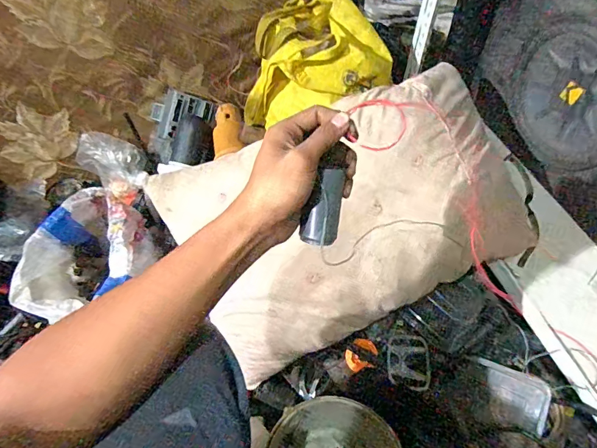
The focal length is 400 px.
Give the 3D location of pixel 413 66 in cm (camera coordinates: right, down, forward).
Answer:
(23.2, -31.6, 81.0)

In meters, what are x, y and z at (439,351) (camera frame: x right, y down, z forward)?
(0.245, 0.221, 0.701)

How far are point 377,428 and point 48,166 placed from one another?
84.2 cm

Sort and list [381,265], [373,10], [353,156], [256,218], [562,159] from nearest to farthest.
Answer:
[256,218], [353,156], [381,265], [562,159], [373,10]

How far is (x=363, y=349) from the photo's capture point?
2.381ft

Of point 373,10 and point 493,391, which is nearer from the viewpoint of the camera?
point 493,391

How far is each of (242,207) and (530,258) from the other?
605 mm

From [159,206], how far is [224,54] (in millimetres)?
378

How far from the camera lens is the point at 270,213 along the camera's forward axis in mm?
337

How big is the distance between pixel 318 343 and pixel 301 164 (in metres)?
0.39

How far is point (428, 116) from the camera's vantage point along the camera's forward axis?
25.04 inches

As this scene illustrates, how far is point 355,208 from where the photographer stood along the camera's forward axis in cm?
58.5

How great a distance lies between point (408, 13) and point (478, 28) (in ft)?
0.65

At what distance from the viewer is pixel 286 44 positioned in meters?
0.69

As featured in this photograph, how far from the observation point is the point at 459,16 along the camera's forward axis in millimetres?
777

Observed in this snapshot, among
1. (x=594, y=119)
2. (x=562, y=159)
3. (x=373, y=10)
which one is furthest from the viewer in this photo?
(x=373, y=10)

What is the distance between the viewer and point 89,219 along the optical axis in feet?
2.47

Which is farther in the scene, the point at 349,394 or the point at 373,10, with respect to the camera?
the point at 373,10

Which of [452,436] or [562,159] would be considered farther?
[562,159]

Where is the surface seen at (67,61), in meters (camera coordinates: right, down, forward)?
(-0.443, -0.312, 0.775)

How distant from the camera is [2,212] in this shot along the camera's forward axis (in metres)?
0.74

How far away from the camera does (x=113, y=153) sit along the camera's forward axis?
83.8 cm

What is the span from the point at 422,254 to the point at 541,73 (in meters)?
0.43
